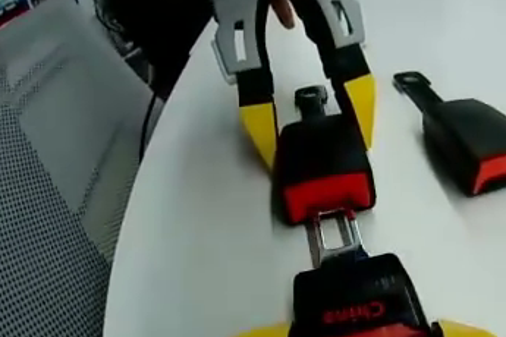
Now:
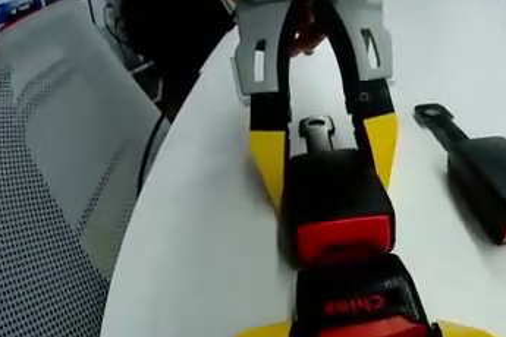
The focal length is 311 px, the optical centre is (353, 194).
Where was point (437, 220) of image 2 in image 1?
[413, 177]
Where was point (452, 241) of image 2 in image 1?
[426, 195]
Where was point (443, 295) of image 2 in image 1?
[417, 242]
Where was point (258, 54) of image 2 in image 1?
[238, 34]
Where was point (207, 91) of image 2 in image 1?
[198, 72]
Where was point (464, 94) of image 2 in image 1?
[443, 63]
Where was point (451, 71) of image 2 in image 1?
[432, 42]
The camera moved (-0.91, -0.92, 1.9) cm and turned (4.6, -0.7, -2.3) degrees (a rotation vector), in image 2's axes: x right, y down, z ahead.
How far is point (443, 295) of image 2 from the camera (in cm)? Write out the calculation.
Match in image 1: (417, 242)
Lens distortion: too large to triangulate
Depth ≈ 14.7 cm
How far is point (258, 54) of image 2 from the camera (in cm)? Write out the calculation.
Match in image 1: (238, 34)
Lens distortion: too large to triangulate
Depth ≈ 16.2 cm
